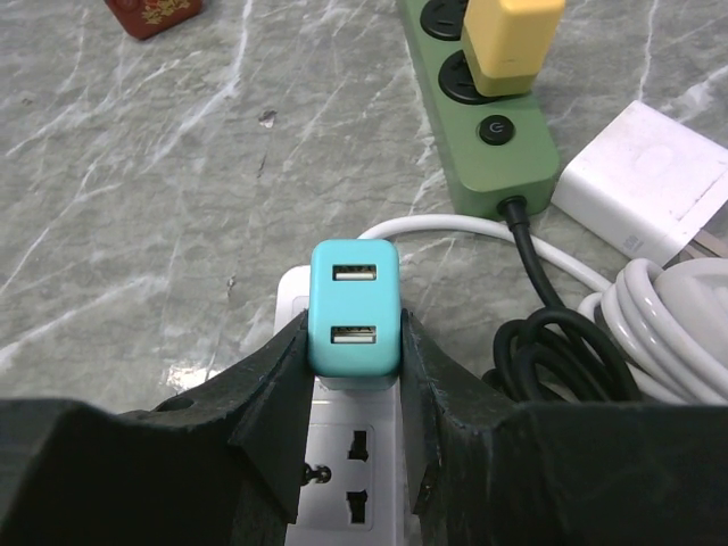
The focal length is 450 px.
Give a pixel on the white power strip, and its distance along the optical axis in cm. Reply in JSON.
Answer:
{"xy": [347, 449], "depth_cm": 16.1}

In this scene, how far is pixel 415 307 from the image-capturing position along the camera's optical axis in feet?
0.68

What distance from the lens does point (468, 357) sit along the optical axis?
194 millimetres

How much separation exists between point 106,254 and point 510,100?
0.22 metres

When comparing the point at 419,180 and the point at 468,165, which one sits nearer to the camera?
the point at 468,165

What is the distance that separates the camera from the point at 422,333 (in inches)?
4.93

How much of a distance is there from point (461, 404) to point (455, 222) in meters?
0.15

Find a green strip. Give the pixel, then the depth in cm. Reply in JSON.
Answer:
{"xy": [507, 158], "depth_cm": 20.0}

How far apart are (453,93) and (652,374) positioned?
14.8cm

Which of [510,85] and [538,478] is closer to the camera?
[538,478]

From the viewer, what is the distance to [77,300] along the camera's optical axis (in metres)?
0.23

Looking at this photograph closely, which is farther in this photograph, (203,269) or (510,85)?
(203,269)

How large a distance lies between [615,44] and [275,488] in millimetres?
283

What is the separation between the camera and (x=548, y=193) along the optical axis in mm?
205

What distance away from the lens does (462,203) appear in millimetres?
209

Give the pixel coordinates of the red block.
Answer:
(154, 9)

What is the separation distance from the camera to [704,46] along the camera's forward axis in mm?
242

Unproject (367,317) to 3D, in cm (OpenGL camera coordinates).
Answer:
(-0.1, -1.4, -13.2)

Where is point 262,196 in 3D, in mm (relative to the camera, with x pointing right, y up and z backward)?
(-60, 40, -243)

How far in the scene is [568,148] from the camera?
0.750 ft
